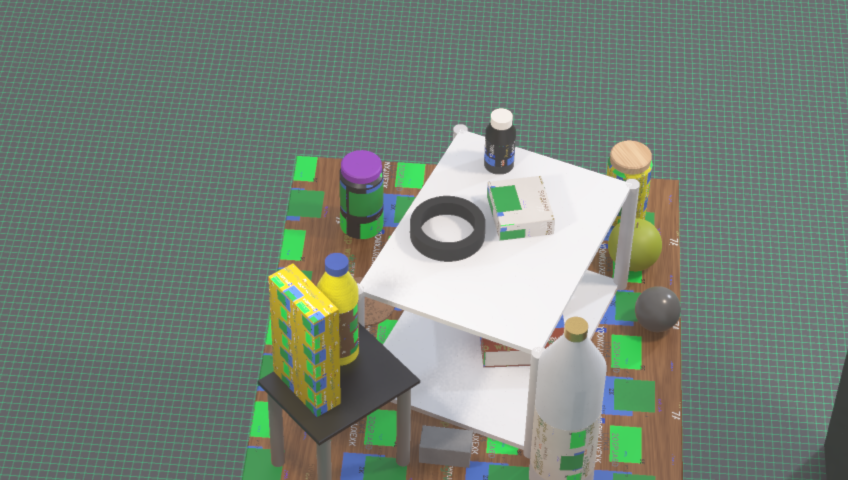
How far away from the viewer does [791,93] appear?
4381mm

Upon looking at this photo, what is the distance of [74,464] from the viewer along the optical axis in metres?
3.674

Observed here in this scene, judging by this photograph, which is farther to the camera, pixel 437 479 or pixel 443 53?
pixel 443 53

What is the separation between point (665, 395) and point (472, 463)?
30.3 centimetres

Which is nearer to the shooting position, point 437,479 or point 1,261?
point 437,479

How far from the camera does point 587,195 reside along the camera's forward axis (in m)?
2.950

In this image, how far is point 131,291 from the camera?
3.962m

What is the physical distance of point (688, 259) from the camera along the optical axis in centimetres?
404.3

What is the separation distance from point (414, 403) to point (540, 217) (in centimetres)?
32.0

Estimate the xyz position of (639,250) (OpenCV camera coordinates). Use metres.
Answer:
(0.317, 0.015, 3.087)

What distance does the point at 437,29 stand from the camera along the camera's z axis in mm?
4505

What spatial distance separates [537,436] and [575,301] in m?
0.360

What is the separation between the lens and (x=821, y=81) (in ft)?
14.464

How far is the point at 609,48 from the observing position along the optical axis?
4.471 meters

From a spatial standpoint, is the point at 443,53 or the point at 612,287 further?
the point at 443,53

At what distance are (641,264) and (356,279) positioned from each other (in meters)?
0.422

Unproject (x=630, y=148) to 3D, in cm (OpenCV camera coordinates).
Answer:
(30.8, -13.7, 313.3)
